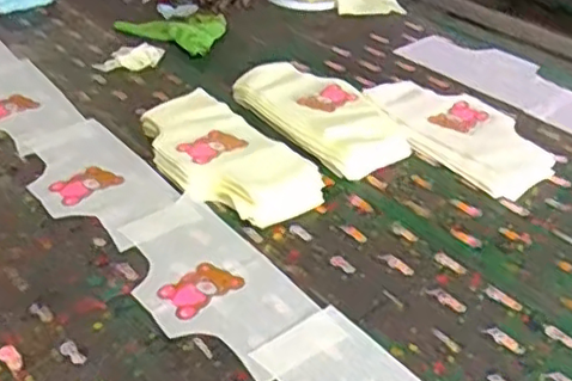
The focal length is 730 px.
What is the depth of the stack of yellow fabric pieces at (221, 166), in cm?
101.1
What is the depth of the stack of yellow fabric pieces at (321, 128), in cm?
111.9
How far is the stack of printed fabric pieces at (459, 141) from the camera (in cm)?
109.0
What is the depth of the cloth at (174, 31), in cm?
140.0
